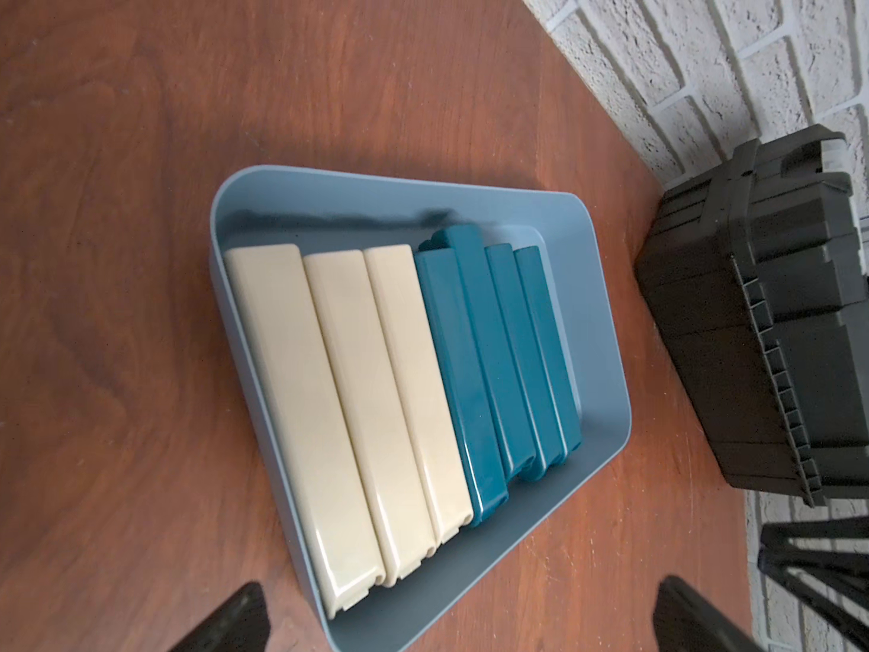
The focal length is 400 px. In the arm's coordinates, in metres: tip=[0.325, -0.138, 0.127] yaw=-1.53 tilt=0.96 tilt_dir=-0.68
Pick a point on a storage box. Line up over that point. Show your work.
Storage box: at (322, 211)
Where the gripper would land: (324, 532)
Offset right in the picture ≈ 0.000 m
Offset up in the picture ≈ 0.136 m
Picture right, in the arm's axes = (cos(yaw), sin(yaw)) = (cos(-1.53), sin(-1.53)) = (0.041, -0.999)
Picture up, in the arm's axes = (-sin(yaw), cos(yaw)) = (0.999, 0.041)
Move = offset right * picture right + offset up * picture up = 0.000 * (0.041, -0.999) + 0.136 * (0.999, 0.041) = (0.136, 0.006) m
Goal = tip + move = (0.325, -0.138) + (0.136, 0.006) = (0.461, -0.132) m
Length of the move = sqrt(0.136^2 + 0.006^2) = 0.136 m
Lined up before the move (within 0.02 m)? 0.136 >= 0.02, so no
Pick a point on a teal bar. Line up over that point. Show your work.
Teal bar: at (528, 257)
Where the gripper would land: (324, 532)
Offset right in the picture ≈ 0.124 m
Offset up in the picture ≈ 0.142 m
Picture right, in the arm's axes = (cos(yaw), sin(yaw)) = (cos(-1.53), sin(-1.53)) = (0.041, -0.999)
Picture up, in the arm's axes = (-sin(yaw), cos(yaw)) = (0.999, 0.041)
Move = offset right * picture right + offset up * picture up = 0.124 * (0.041, -0.999) + 0.142 * (0.999, 0.041) = (0.147, -0.118) m
Goal = tip + move = (0.325, -0.138) + (0.147, -0.118) = (0.472, -0.256) m
Length of the move = sqrt(0.147^2 + (-0.118)^2) = 0.189 m
Lined up before the move (within 0.02 m)? 0.189 >= 0.02, so no
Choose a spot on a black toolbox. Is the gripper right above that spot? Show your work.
Black toolbox: at (756, 289)
Where the gripper would land: (324, 532)
Offset right in the picture ≈ 0.387 m
Offset up in the picture ≈ 0.167 m
Picture right, in the arm's axes = (cos(yaw), sin(yaw)) = (cos(-1.53), sin(-1.53)) = (0.041, -0.999)
Picture up, in the arm's axes = (-sin(yaw), cos(yaw)) = (0.999, 0.041)
Move = offset right * picture right + offset up * picture up = 0.387 * (0.041, -0.999) + 0.167 * (0.999, 0.041) = (0.183, -0.380) m
Goal = tip + move = (0.325, -0.138) + (0.183, -0.380) = (0.508, -0.518) m
Length of the move = sqrt(0.183^2 + (-0.380)^2) = 0.422 m
Lined up (within 0.02 m)? 0.422 >= 0.02, so no
